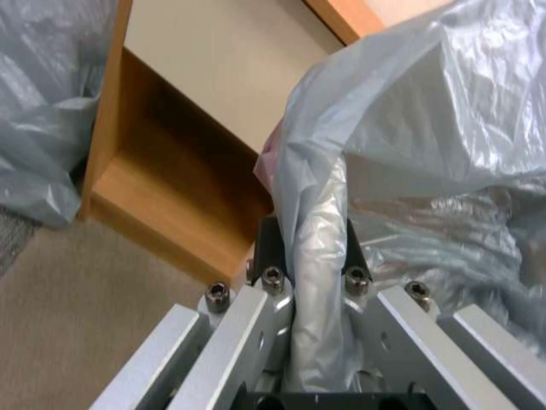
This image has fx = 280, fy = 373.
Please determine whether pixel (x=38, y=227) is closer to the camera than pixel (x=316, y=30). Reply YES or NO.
NO
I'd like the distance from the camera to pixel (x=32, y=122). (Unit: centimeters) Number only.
37.1
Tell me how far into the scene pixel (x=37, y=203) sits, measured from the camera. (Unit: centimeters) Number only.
39.6
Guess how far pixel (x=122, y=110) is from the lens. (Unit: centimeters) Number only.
42.3
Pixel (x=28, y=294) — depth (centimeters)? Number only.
38.6
